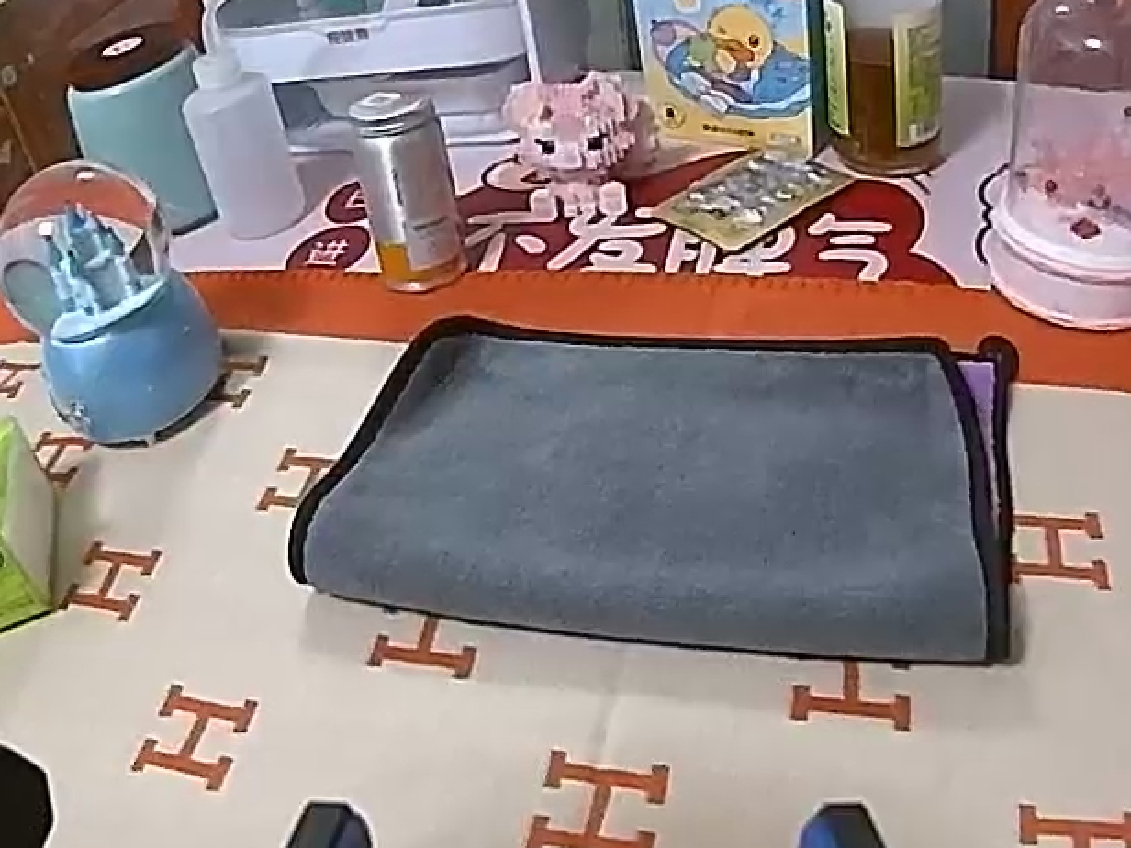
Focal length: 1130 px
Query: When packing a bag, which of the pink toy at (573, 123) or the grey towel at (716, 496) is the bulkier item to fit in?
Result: the grey towel
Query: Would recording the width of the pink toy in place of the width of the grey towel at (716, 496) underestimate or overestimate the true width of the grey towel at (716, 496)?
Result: underestimate
